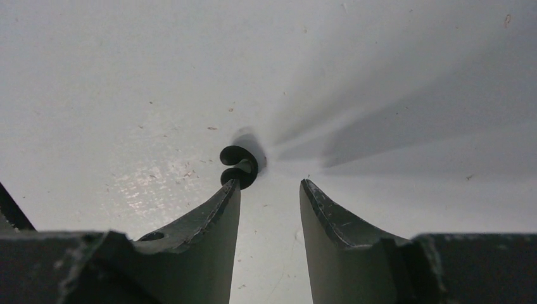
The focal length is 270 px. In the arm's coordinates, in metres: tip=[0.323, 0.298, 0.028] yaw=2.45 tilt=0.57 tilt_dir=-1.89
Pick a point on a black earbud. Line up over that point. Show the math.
Black earbud: pixel (237, 158)
Spot straight below the gripper: (275, 172)
Gap right in the picture ≈ -0.021 m
Gap up in the picture ≈ 0.010 m
Picture right, in the arm's axes = (cos(yaw), sin(yaw)) = (cos(2.45), sin(2.45)) = (-0.770, 0.638)
Picture up, in the arm's axes = (-sin(yaw), cos(yaw)) = (-0.638, -0.770)
Move = gap right × picture right + gap up × picture up = -0.021 × (-0.770, 0.638) + 0.010 × (-0.638, -0.770) = (0.010, -0.021) m
Goal = tip + move = (0.323, 0.298) + (0.010, -0.021) = (0.333, 0.277) m
Distance to move = √(0.010² + (-0.021)²) = 0.023 m
Already lined up (within 0.02 m)? 0.023 ≥ 0.02, so no
